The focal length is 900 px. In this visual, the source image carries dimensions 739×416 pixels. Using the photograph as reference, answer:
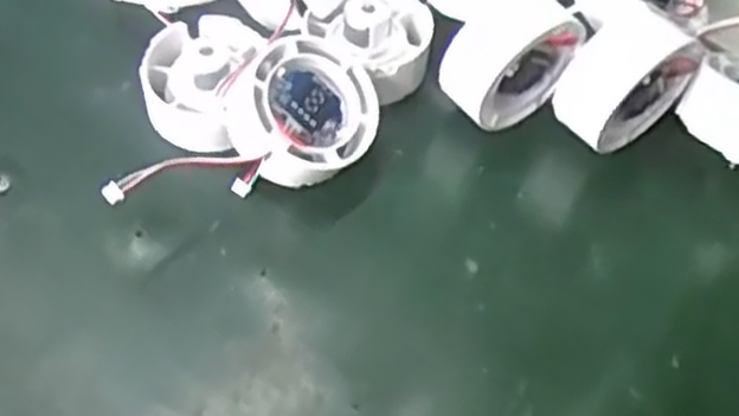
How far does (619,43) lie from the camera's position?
34.0cm

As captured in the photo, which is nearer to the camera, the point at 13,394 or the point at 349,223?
the point at 13,394

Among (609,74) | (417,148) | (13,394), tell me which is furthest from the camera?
(417,148)

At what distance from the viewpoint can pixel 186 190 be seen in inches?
13.50

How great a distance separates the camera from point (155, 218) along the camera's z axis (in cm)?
33.9

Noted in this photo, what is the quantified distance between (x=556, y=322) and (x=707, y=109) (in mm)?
104

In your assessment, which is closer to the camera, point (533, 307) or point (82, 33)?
point (533, 307)

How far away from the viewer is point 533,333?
32.4 centimetres

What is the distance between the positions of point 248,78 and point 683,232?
0.571 ft

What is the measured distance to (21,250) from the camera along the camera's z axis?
1.093ft

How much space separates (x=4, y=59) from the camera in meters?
0.399

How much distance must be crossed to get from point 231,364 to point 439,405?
0.072m

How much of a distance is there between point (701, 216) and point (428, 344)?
0.119 m

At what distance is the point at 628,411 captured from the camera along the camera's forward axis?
307 mm

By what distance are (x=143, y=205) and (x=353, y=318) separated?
0.091m

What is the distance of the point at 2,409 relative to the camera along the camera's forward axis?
0.301 metres

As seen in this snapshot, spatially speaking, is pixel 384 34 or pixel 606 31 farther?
pixel 384 34

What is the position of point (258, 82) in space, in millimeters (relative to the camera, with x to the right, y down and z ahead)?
(-42, -47, 334)

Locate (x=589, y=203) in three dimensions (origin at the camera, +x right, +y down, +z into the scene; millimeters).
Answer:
(85, -2, 366)

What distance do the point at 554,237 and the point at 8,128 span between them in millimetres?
231

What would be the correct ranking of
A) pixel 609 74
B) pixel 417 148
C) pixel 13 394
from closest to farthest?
pixel 13 394, pixel 609 74, pixel 417 148

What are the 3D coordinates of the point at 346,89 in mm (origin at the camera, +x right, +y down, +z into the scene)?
(-9, -46, 350)

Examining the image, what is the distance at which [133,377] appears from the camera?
0.312 metres
